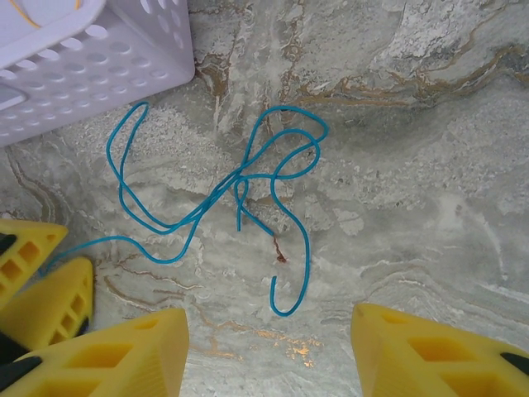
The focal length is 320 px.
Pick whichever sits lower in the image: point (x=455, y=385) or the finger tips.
point (x=455, y=385)

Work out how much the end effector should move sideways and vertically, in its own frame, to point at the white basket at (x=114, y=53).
left by 0.074 meters; up by 0.070 meters

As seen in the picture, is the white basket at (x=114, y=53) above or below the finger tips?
above

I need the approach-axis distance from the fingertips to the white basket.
0.102 meters

